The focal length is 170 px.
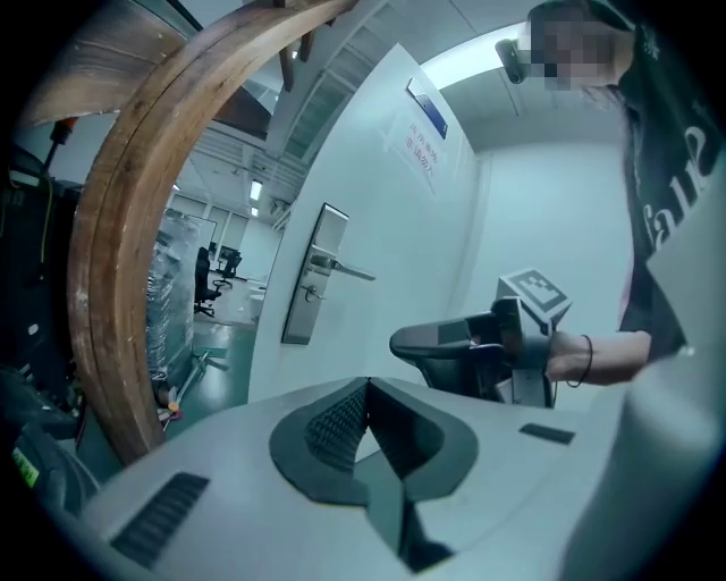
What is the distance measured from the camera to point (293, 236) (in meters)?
0.336

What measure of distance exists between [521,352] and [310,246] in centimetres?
38.2

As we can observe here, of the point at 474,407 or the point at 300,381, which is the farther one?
the point at 300,381

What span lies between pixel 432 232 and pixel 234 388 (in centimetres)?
191.6

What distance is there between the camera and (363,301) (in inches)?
19.52

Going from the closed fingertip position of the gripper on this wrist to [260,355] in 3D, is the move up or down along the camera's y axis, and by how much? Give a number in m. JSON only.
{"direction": "down", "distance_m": 0.095}

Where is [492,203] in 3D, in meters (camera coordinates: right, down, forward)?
(0.743, -0.513, 0.801)

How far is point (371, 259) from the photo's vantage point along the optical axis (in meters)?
0.480

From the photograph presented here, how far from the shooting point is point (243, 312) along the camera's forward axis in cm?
321.1

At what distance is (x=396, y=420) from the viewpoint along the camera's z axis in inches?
3.01

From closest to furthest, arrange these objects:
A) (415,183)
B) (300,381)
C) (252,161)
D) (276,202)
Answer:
(300,381) < (415,183) < (252,161) < (276,202)

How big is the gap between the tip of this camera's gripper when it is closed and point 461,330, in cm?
8.8

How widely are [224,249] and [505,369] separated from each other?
5.714m

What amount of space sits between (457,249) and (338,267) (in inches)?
28.65

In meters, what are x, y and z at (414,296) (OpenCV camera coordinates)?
(0.191, 0.022, 0.653)

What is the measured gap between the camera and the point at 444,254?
735 mm

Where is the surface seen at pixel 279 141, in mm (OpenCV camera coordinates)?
(-1041, -1819, 1548)

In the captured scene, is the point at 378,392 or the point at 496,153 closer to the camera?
the point at 378,392

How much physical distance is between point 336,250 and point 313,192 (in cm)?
14.1

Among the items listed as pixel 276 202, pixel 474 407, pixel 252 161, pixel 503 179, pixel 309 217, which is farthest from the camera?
pixel 276 202

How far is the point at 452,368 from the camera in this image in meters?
0.163

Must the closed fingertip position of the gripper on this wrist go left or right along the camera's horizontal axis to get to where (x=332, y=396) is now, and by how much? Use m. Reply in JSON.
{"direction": "left", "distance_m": 0.025}

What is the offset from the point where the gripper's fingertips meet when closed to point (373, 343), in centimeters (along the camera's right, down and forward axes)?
(2.0, 12.4, 45.6)

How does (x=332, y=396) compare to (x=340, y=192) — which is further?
(x=340, y=192)

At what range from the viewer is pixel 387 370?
2.162 feet

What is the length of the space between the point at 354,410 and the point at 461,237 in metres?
0.965

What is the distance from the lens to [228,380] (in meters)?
1.216
